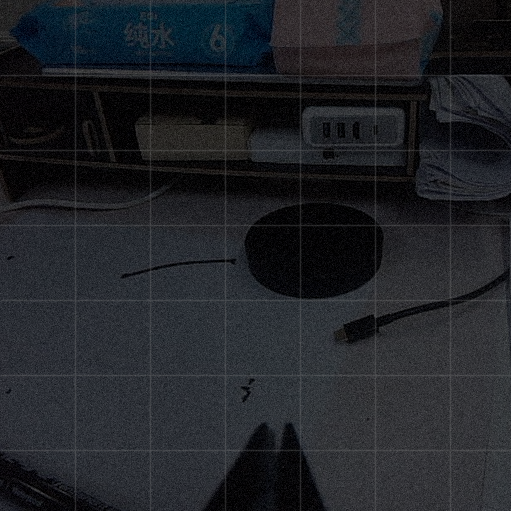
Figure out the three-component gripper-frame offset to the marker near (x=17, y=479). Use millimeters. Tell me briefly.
129 mm left, 145 mm down and 83 mm forward, gripper frame.
